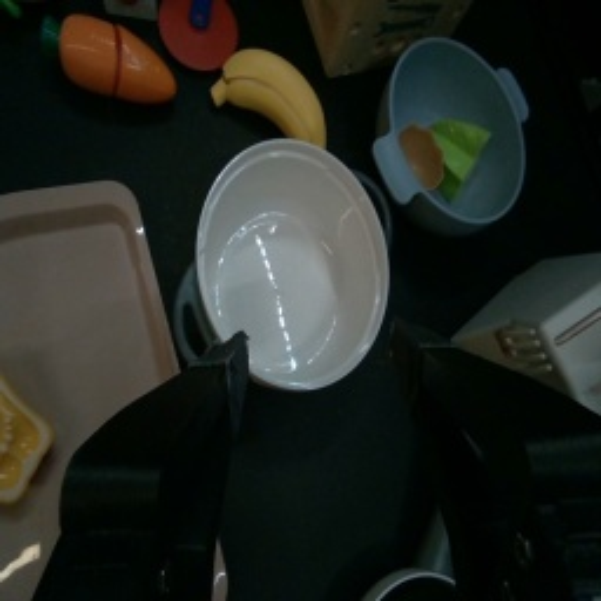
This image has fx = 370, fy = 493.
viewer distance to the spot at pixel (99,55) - 11 in.
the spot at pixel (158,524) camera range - 3 in.
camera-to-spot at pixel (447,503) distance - 4 in.
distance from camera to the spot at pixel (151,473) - 3 in.
